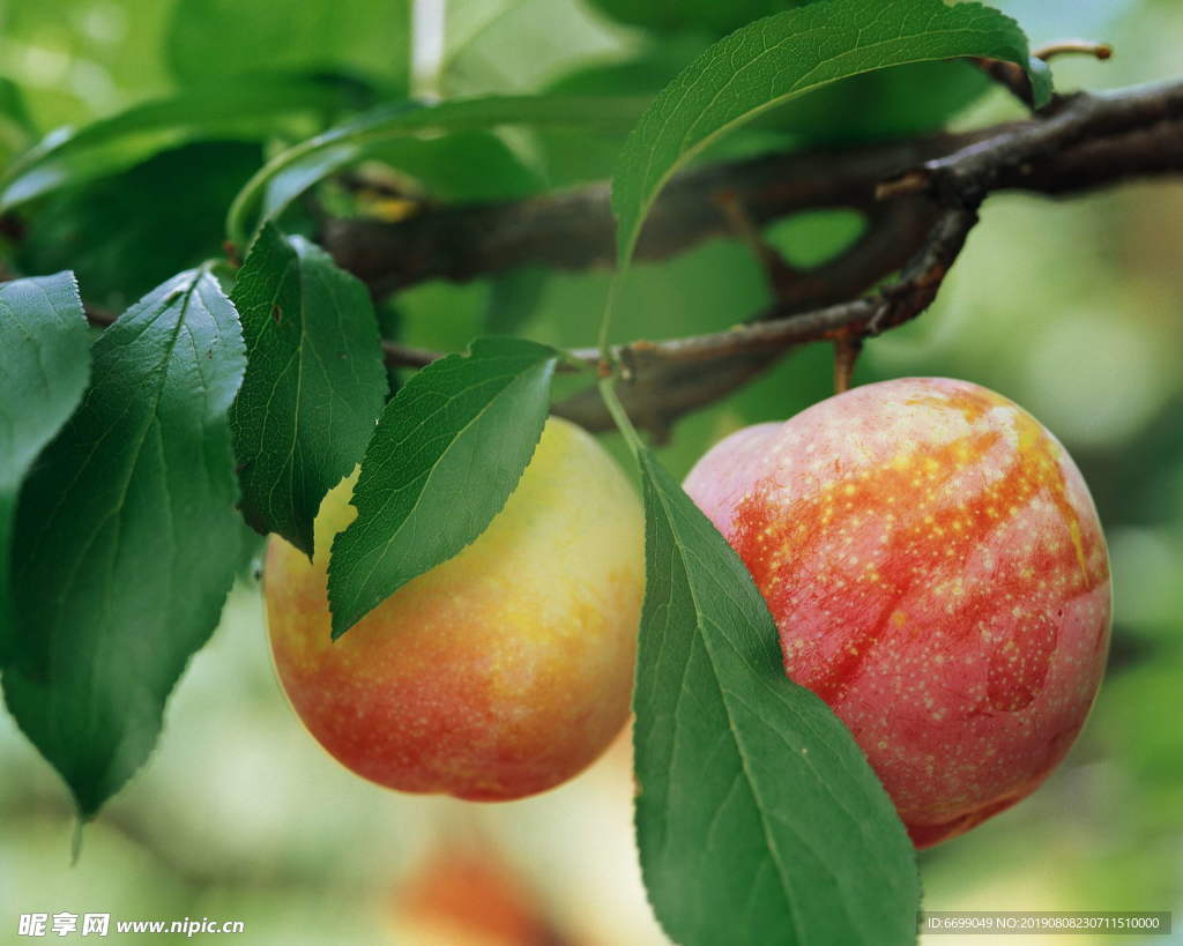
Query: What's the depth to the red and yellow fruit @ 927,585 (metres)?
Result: roughly 0.181m
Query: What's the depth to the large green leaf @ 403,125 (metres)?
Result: roughly 0.229m
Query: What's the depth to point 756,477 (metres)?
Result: roughly 0.192m
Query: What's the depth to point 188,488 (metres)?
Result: roughly 0.165m
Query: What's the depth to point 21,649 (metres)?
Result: roughly 0.160m
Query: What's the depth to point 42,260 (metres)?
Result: roughly 0.270m
